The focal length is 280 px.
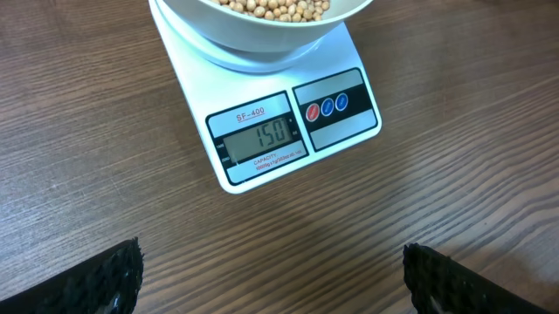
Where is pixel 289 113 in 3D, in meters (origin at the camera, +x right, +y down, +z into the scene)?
(0.007, -0.035, 0.225)

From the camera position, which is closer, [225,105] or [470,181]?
[225,105]

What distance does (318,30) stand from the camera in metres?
0.157

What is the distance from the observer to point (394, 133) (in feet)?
0.889

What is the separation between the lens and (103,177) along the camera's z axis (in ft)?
0.659

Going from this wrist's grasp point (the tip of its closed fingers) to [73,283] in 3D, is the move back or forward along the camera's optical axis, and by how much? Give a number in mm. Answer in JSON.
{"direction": "back", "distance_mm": 29}

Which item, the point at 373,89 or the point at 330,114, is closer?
the point at 330,114

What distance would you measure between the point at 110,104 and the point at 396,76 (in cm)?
25.7

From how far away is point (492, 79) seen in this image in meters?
0.317

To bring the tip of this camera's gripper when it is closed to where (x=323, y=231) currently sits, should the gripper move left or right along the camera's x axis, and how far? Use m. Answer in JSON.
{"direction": "right", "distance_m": 0.037}

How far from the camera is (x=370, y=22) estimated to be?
0.933ft

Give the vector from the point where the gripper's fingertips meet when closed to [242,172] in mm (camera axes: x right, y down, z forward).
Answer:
(-28, -23, 117)

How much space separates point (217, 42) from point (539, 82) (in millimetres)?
382

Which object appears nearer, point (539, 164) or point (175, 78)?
point (175, 78)

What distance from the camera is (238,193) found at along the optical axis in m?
0.211

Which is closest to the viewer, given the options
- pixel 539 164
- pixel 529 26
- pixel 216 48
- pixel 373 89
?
pixel 216 48

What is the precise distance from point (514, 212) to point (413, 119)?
0.496ft

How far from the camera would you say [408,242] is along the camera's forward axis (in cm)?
25.7

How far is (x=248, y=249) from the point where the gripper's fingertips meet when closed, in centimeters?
13.2

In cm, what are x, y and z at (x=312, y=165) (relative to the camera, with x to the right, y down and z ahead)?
(2.7, 0.6, 24.4)

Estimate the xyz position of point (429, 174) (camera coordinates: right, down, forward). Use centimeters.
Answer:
(14.4, 1.6, 27.4)

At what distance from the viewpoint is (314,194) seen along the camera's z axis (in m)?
0.240

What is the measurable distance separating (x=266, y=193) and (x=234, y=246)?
0.048m

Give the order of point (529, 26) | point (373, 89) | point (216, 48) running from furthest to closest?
point (529, 26) → point (373, 89) → point (216, 48)

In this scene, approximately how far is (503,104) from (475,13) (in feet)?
0.364

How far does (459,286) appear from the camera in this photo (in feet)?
0.235

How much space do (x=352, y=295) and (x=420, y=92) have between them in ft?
0.677
